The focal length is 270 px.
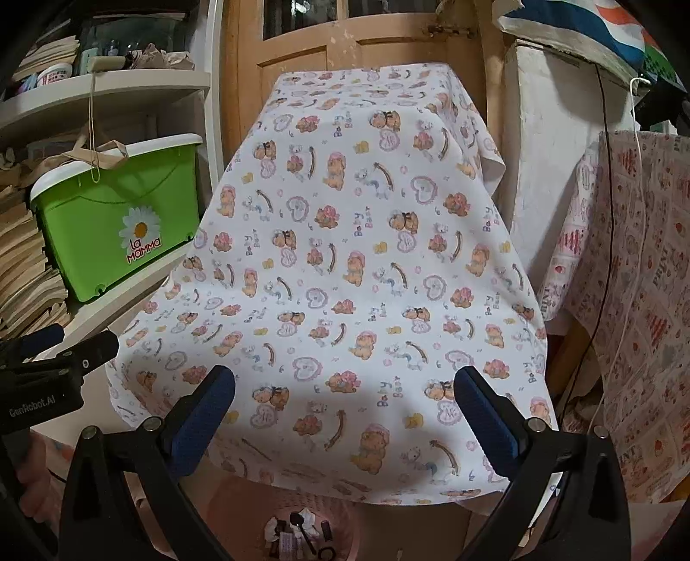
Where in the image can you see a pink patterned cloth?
(638, 302)

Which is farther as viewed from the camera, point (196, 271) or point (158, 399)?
point (196, 271)

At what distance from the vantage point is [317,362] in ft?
0.91

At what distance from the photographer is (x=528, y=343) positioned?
272 millimetres

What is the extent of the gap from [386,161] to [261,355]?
0.28 meters

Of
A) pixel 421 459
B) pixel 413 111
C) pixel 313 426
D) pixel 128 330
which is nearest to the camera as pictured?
pixel 421 459

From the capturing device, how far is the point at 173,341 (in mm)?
304

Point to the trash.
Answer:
[298, 533]

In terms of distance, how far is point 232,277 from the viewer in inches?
15.59

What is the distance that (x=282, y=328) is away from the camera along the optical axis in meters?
0.33

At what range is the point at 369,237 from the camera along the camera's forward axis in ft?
1.12

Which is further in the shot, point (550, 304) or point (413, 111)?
point (550, 304)

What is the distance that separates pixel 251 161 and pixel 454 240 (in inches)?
11.80

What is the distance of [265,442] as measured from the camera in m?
0.20

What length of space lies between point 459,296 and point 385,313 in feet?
0.35

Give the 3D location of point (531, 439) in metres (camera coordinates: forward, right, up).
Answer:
(0.055, 0.055, -0.044)

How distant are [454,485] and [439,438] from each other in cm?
4.5

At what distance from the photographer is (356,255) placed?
13.89 inches

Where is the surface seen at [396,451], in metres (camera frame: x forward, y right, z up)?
(0.182, 0.042, -0.129)
